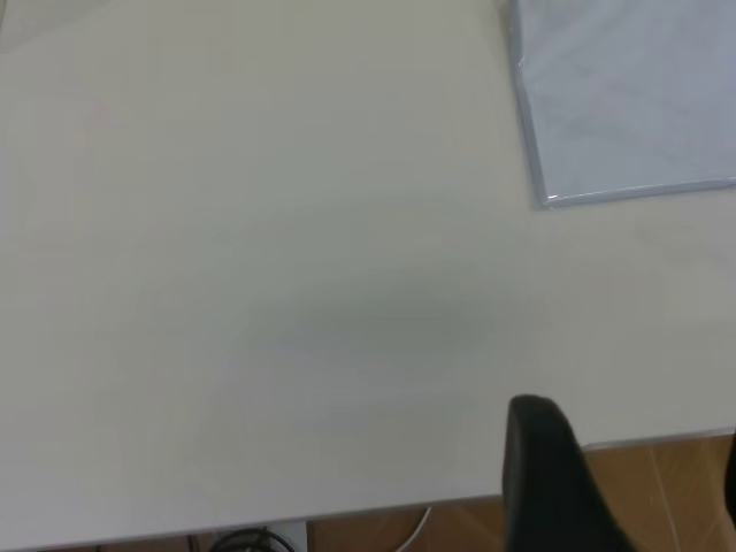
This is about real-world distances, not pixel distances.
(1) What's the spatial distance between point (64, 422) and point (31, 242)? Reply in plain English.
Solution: About 0.145 metres.
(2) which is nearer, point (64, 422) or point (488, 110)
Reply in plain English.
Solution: Point (64, 422), it seems.
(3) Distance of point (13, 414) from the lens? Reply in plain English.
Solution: Maybe 0.472 metres.
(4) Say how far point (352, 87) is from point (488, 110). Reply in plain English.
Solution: I'd say 0.111 metres.
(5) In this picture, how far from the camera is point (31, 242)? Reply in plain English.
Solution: Somewhere near 0.527 metres.
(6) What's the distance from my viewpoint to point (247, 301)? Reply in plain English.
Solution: It's roughly 0.496 metres from the lens.
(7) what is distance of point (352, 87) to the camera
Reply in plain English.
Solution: It's roughly 0.570 metres from the lens.
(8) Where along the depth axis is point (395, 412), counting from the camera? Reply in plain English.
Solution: About 0.457 metres from the camera.
